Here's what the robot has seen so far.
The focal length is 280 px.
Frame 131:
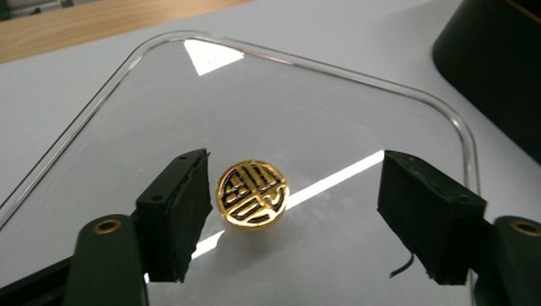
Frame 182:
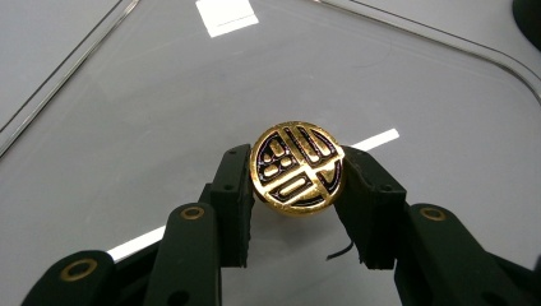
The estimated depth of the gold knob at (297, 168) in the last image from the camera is eighty-eight millimetres.
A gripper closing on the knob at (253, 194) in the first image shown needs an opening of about thirty-four millimetres.
